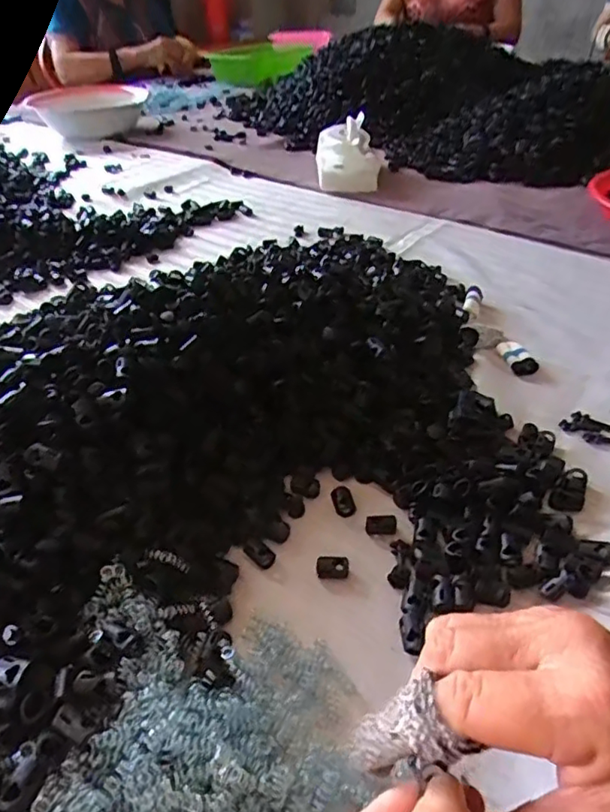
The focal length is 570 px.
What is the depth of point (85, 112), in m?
1.139
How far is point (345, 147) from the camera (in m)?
0.822
